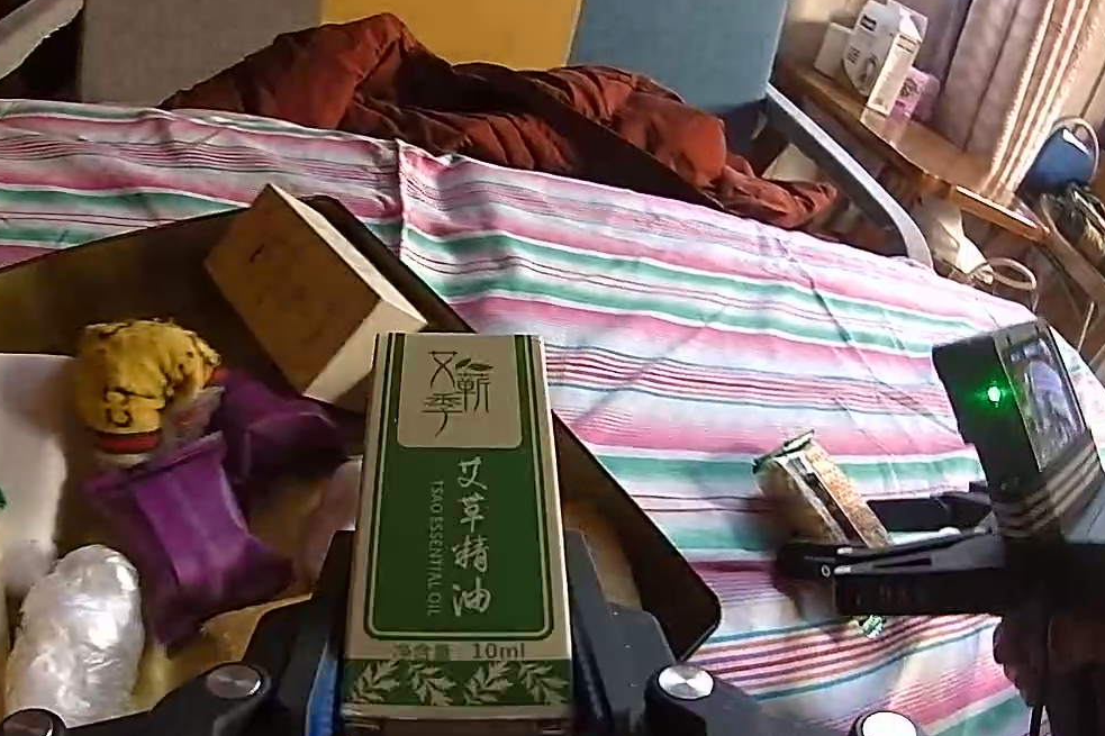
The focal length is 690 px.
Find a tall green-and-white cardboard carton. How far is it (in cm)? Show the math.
Pixel: (458, 521)
Edge pixels: (357, 533), (563, 540)
Span in pixels = √((563 - 357)² + (540 - 533)²) = 206 px
Real span ≈ 3.1 cm
Depth = focal length · real span / span in pixels = 690 · 3.1 / 206 = 10.4 cm
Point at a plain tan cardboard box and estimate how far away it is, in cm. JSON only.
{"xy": [309, 302], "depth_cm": 27.6}
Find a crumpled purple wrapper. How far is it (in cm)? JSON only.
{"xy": [197, 533], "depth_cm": 21.4}
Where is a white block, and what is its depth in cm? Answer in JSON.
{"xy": [6, 448], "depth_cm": 21.8}
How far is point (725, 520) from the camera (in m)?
0.312
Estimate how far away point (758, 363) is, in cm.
42.5
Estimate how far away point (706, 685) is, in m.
0.073
